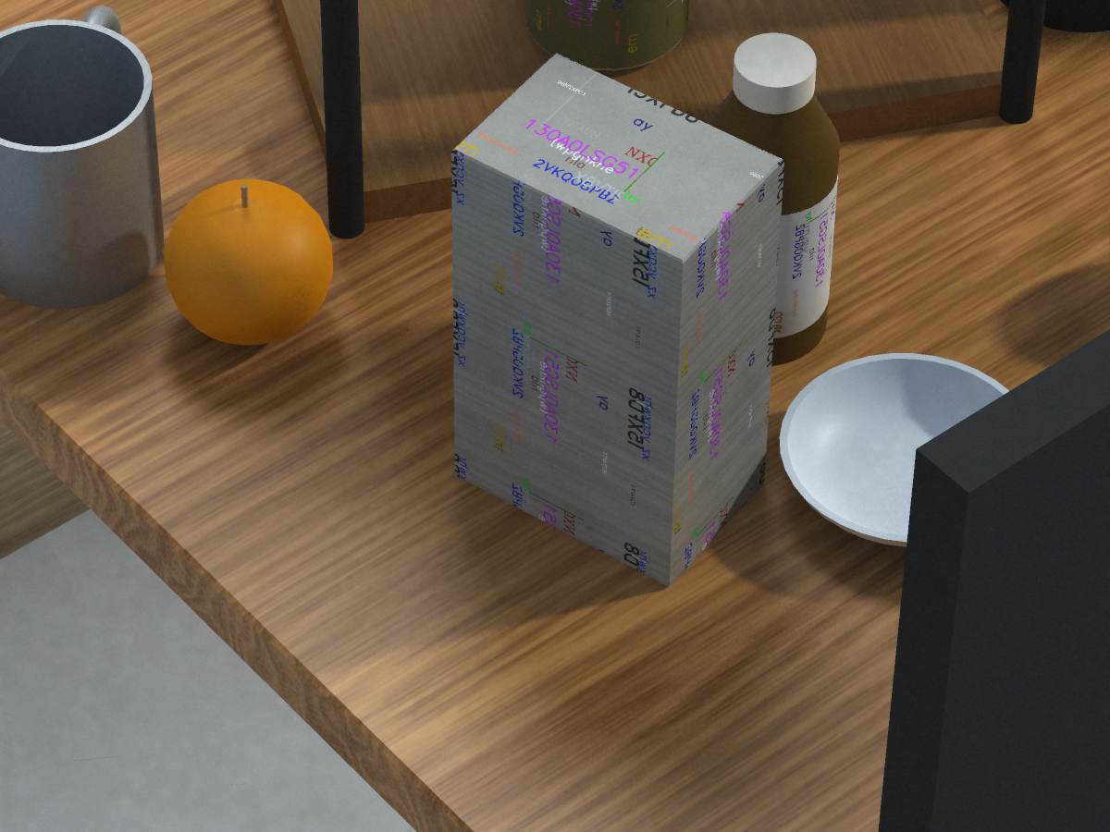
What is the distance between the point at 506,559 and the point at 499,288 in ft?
0.37

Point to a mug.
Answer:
(82, 191)

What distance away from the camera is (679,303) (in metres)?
1.50

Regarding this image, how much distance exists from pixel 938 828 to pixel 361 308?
522 millimetres

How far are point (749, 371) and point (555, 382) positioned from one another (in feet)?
0.23

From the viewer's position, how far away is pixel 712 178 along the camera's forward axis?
4.953 ft

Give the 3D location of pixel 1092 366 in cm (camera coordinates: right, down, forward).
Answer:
(14.3, -1.3, 116.6)

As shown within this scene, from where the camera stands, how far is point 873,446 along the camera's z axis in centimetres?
164.5

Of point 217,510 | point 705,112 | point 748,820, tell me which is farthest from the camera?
point 705,112

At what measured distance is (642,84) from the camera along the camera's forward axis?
5.791 feet

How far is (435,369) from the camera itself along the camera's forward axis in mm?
1677

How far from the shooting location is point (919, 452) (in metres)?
1.14

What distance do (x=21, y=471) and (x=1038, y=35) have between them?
101.1cm

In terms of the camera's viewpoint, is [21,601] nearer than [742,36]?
No

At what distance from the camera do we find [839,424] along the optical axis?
64.89 inches

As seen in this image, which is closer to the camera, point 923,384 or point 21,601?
point 923,384

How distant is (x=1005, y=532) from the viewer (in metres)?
1.16

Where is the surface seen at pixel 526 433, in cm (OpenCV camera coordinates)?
(-1.0, 0.6, 159.4)
